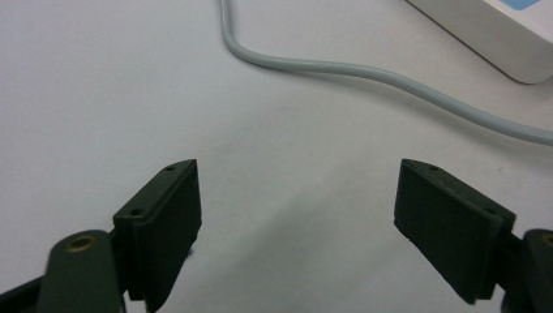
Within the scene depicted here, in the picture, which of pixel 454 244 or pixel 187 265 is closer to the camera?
pixel 454 244

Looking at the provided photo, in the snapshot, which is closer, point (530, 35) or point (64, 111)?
point (530, 35)

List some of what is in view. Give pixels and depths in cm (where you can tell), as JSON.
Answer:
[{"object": "cord", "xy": [364, 73]}, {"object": "strip", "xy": [501, 33], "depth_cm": 16.1}]

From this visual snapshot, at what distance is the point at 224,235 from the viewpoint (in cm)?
13.9

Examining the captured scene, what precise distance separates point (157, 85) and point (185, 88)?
0.021 meters

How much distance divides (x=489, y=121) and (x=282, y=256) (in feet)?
0.417

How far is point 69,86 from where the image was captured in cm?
19.3

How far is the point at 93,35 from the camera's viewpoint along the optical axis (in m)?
0.216

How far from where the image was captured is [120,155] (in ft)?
0.540

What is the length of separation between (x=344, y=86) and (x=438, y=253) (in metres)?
0.122

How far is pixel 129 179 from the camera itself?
15.7 cm

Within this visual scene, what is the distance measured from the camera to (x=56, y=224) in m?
0.148

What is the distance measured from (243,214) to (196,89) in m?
0.091

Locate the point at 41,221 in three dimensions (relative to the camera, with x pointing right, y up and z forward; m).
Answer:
(-0.125, -0.034, 0.149)

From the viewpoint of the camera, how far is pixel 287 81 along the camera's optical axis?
182 millimetres

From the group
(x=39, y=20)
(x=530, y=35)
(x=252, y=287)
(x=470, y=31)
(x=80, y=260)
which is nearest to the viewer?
(x=80, y=260)

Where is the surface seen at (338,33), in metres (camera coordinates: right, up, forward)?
(0.044, 0.087, 0.199)

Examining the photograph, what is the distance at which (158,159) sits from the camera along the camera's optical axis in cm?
16.2
